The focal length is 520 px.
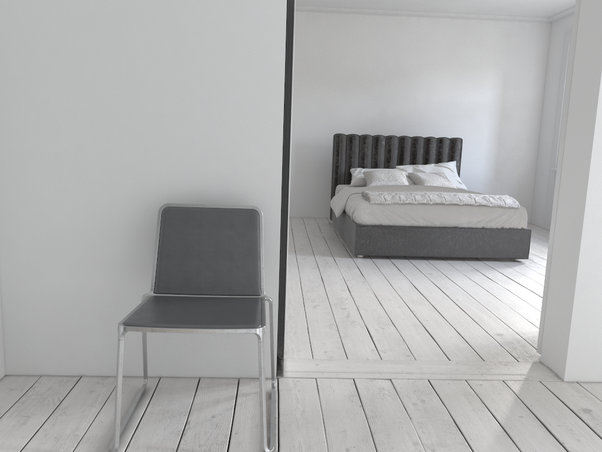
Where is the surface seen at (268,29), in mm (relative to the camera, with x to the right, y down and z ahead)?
(-133, -793, 2121)

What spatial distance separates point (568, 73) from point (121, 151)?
2077mm

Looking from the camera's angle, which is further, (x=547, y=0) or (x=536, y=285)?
(x=547, y=0)

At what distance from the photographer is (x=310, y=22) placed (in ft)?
22.6

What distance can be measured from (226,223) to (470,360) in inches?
56.9

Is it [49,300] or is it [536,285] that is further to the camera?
[536,285]

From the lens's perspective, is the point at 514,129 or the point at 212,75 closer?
the point at 212,75

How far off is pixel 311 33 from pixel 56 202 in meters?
5.44

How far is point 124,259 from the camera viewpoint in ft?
7.36

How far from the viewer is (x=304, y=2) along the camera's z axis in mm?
6634

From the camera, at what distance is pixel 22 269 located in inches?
87.9

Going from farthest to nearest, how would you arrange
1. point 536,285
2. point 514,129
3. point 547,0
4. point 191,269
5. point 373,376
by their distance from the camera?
point 514,129, point 547,0, point 536,285, point 373,376, point 191,269

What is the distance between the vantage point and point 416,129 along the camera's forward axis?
7177 mm

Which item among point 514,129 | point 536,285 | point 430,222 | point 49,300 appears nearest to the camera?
point 49,300

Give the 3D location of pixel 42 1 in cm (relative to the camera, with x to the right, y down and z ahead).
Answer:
(-103, -88, 207)

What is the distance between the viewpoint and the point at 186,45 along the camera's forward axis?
2116mm

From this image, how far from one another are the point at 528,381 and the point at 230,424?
1.40m

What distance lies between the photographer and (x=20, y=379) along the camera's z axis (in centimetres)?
226

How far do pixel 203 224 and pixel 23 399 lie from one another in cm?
101

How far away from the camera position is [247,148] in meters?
2.19

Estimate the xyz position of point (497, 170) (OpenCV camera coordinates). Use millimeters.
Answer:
(2752, -754, 7318)

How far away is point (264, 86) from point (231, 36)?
24 cm

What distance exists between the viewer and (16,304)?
7.40 feet
